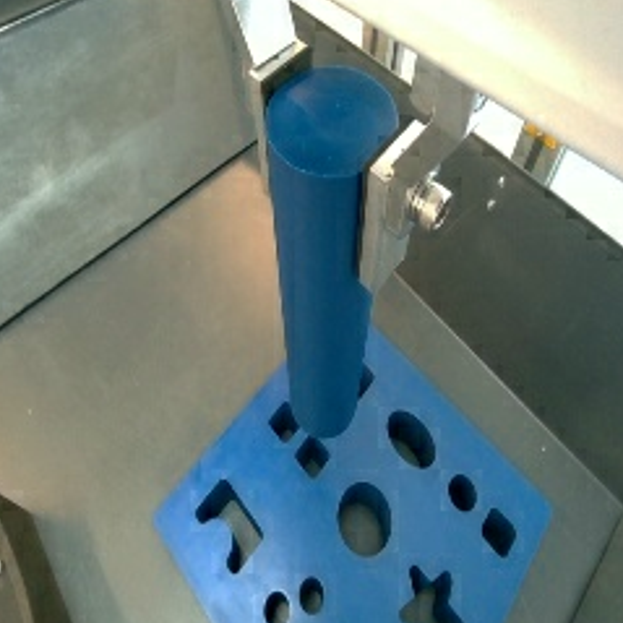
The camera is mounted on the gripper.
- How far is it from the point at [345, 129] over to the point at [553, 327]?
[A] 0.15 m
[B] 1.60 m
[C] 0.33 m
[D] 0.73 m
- [C] 0.33 m
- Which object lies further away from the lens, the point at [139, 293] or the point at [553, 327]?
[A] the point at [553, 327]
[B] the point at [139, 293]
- [B] the point at [139, 293]
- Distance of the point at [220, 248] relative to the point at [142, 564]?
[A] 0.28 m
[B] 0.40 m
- [A] 0.28 m
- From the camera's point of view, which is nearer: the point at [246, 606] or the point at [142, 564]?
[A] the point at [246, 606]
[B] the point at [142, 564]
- [A] the point at [246, 606]
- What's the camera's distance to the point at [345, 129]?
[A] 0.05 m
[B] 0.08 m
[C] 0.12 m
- [C] 0.12 m
